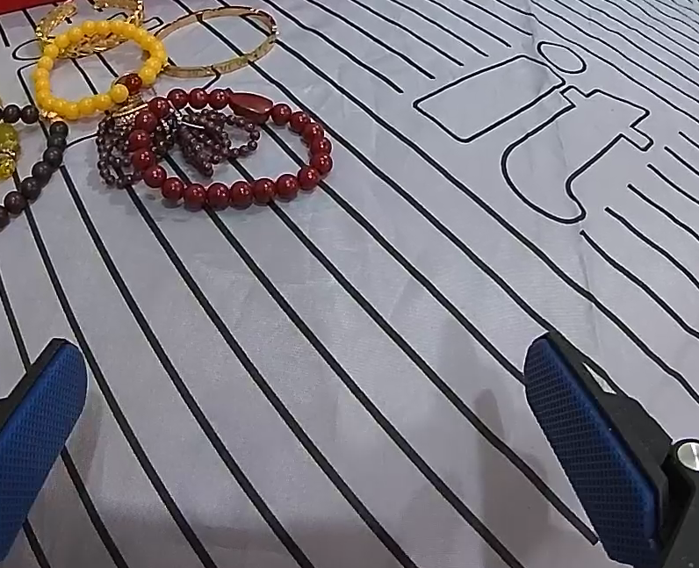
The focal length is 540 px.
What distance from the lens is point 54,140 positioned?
17.9 centimetres

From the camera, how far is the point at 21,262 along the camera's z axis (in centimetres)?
15.6

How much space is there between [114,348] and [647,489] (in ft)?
0.435

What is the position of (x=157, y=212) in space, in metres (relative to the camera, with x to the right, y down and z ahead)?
(-0.063, -0.022, 0.171)

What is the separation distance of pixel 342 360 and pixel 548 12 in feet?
0.770

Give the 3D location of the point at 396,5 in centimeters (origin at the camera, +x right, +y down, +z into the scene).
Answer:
(2.6, -14.2, 25.4)

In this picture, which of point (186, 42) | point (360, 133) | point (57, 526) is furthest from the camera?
point (186, 42)

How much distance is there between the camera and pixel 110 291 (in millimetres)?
153

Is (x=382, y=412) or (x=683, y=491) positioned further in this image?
(x=382, y=412)

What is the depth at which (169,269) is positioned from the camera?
0.521ft

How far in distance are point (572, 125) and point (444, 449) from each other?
14.5cm

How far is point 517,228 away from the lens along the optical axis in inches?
6.84

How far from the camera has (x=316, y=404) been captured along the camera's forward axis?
139 millimetres

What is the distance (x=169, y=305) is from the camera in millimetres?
152

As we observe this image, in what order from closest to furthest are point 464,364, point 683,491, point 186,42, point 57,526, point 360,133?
1. point 683,491
2. point 57,526
3. point 464,364
4. point 360,133
5. point 186,42

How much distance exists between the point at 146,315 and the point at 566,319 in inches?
4.84

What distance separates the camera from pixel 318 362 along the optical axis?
145 mm

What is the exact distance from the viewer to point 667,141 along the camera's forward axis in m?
0.204

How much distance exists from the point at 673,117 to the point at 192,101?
214 mm

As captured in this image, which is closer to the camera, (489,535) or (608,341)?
(489,535)

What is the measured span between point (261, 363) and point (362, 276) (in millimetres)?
40

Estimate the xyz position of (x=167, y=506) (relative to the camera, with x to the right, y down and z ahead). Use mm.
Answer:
(-43, 56, 120)

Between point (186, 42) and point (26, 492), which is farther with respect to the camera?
point (186, 42)
